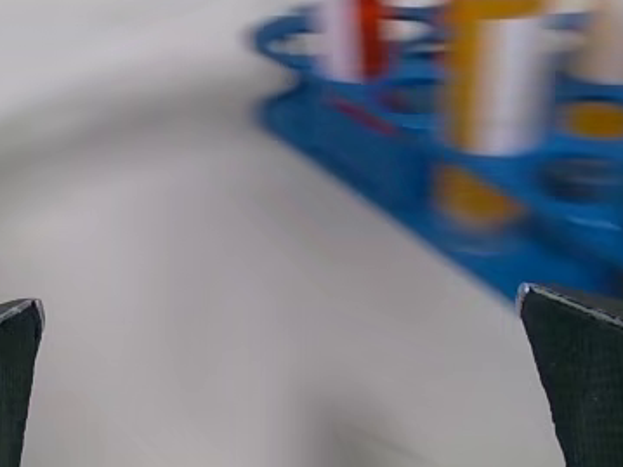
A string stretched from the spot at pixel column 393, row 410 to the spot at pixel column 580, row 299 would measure 11.6 cm.
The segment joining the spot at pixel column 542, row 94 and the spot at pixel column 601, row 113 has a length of 3.2 cm.
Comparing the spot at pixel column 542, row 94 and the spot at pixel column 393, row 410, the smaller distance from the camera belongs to the spot at pixel column 393, row 410.
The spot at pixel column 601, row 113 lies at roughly 25.3 cm from the camera.
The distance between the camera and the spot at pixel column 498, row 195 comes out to 23.9 cm.
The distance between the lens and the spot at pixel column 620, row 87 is 25.6 cm.
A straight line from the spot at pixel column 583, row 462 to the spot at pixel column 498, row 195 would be 16.0 cm long.
